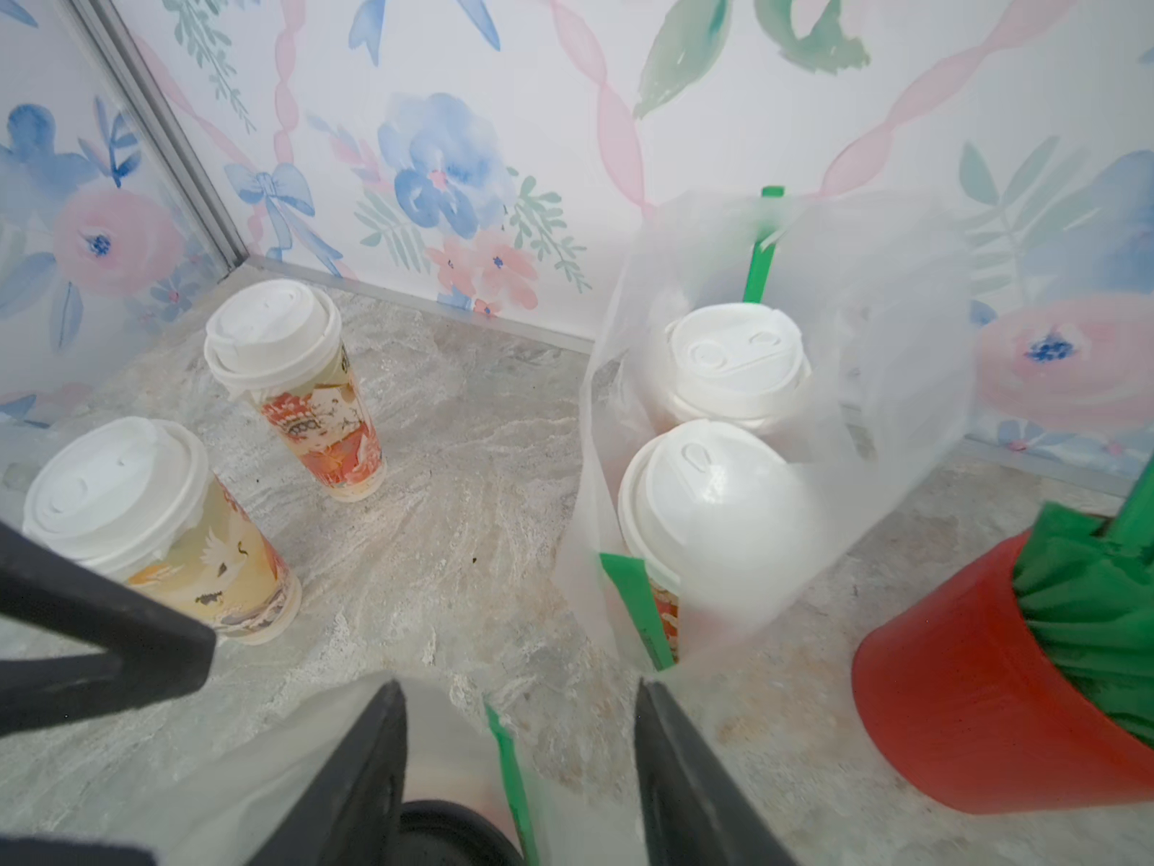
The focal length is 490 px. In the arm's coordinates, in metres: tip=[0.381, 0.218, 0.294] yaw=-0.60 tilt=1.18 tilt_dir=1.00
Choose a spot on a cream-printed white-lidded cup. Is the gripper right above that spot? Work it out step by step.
Cream-printed white-lidded cup: pixel (275, 350)
Spot straight below the gripper: (563, 830)
Error right in the image ~ -0.172 m
Error up in the image ~ 0.216 m
Image right, in the arm's axes = (cos(yaw), sin(yaw)) = (cos(-0.60), sin(-0.60)) = (0.825, -0.565)
Image up, in the arm's axes = (-sin(yaw), cos(yaw)) = (0.565, 0.825)
Move = error right * image right + error up * image up = -0.172 * (0.825, -0.565) + 0.216 * (0.565, 0.825) = (-0.020, 0.275) m
New position = tip + move = (0.381, 0.218) + (-0.020, 0.275) = (0.361, 0.493) m
Length of the move = sqrt((-0.020)**2 + 0.275**2) = 0.276 m
Lined up (within 0.02 m)? 0.276 >= 0.02, so no
